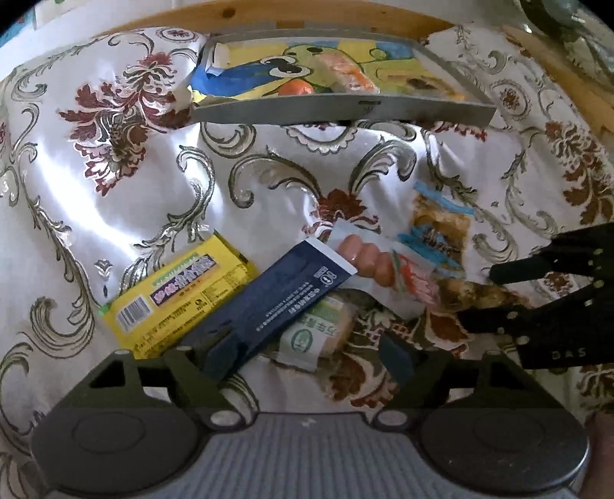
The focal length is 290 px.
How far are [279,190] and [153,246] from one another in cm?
10.8

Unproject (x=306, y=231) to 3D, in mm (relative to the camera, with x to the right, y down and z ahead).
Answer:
(-3, -27, 219)

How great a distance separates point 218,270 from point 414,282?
141 millimetres

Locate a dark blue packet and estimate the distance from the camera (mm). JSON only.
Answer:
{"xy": [276, 303], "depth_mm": 171}

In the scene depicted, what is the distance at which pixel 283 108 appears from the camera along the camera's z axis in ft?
0.747

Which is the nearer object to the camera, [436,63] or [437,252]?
[437,252]

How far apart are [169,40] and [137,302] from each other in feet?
1.061

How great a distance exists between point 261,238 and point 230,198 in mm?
42

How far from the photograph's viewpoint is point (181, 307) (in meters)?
0.168

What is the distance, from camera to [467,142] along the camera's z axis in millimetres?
243

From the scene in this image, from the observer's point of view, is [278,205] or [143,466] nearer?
[143,466]

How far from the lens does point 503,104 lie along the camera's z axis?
1.012ft

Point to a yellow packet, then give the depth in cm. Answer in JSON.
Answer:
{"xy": [172, 299], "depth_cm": 16.9}

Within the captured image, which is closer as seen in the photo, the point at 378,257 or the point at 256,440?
the point at 256,440

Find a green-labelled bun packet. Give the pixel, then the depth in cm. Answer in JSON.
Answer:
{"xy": [318, 334], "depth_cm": 16.5}

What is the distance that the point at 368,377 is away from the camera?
0.166m

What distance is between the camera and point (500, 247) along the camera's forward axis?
0.758 ft

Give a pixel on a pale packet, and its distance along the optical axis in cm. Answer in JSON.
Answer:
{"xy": [345, 73], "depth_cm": 25.4}

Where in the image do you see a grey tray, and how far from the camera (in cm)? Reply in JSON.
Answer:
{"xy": [345, 111], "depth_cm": 24.5}

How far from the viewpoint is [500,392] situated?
6.0 centimetres

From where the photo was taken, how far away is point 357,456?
47mm

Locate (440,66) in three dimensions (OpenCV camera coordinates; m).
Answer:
(0.207, -0.316, 0.333)
